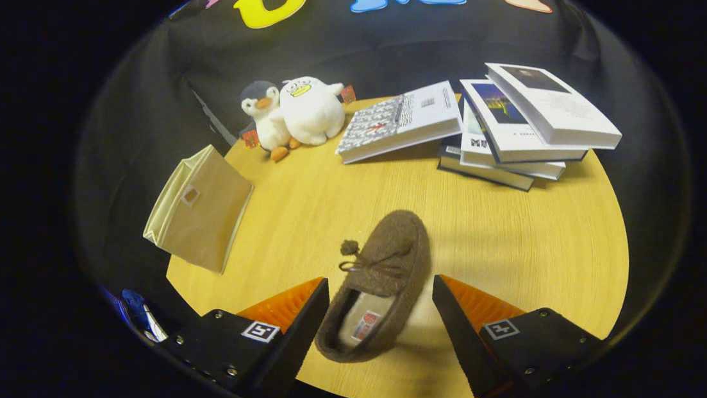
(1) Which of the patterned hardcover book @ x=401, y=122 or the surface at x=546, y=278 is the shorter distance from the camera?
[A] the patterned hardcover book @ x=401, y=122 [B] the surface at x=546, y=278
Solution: [B]
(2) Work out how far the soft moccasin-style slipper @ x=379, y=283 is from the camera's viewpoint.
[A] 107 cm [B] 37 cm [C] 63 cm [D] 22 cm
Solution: [D]
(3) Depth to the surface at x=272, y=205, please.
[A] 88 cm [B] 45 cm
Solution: [B]
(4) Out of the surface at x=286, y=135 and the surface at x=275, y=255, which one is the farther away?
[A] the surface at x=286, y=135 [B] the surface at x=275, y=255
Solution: [A]
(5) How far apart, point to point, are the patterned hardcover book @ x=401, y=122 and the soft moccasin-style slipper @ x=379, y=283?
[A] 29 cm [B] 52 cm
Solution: [A]
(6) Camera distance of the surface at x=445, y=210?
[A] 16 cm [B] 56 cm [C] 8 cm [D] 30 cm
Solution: [D]
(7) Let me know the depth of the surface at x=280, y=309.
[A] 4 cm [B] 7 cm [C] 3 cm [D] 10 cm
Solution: [D]
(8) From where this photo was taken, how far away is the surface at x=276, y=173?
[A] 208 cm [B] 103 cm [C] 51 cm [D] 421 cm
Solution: [C]
